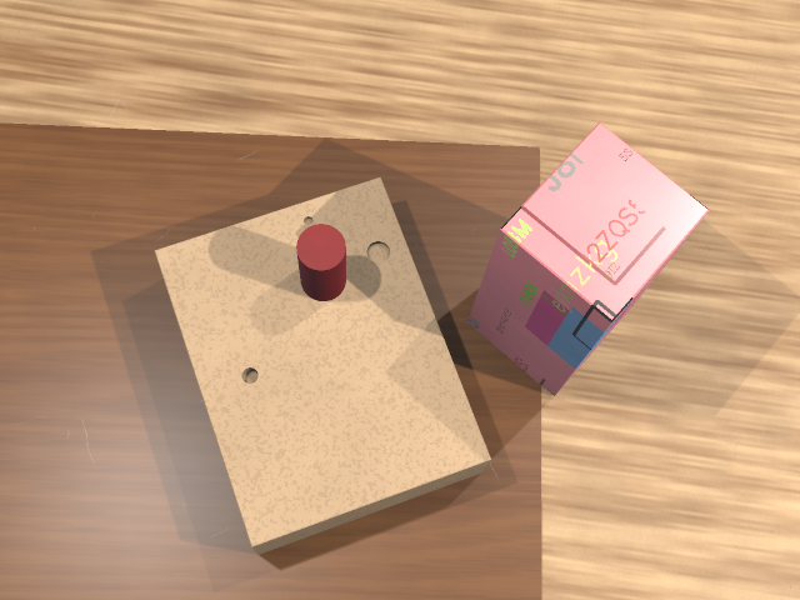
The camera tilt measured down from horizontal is 73 degrees.
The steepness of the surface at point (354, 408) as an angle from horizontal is 0 degrees.
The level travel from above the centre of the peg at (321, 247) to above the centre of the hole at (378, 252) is 3 cm.
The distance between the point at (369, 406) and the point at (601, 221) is 16 cm.
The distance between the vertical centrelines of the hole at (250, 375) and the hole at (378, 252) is 10 cm.
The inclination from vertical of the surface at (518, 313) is 0 degrees.
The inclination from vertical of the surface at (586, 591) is 90 degrees.
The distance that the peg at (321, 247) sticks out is 5 cm.
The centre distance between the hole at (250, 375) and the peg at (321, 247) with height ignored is 6 cm.
